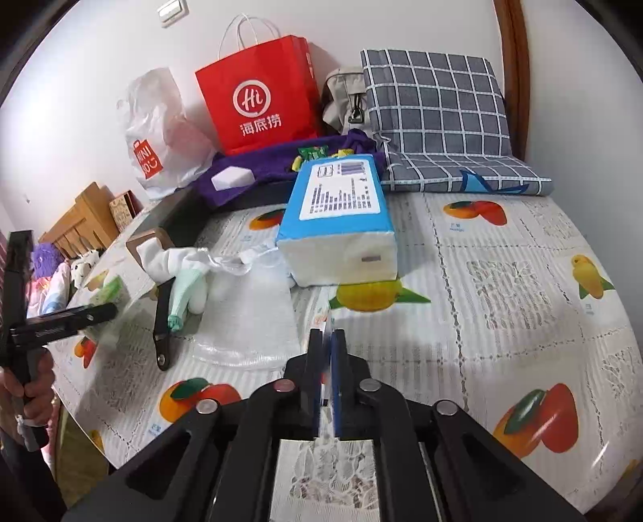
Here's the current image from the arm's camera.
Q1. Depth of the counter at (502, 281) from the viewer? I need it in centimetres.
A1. The distance from the camera to the counter at (502, 281) is 17.8 cm.

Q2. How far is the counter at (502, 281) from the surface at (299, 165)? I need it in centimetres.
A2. Measured in 3D, the distance from the counter at (502, 281) to the surface at (299, 165) is 31.7 cm.

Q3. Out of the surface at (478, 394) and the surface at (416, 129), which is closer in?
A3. Between the surface at (478, 394) and the surface at (416, 129), the one that comes first in depth is the surface at (478, 394).

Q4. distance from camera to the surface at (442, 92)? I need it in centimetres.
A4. From the viewpoint of this photo, the surface at (442, 92) is 31.1 cm away.

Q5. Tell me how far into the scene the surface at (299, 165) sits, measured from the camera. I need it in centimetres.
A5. The camera's distance to the surface at (299, 165) comes out to 35.6 cm.

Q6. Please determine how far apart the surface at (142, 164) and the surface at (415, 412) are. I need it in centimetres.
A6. The surface at (415, 412) lies at a distance from the surface at (142, 164) of about 67.8 cm.

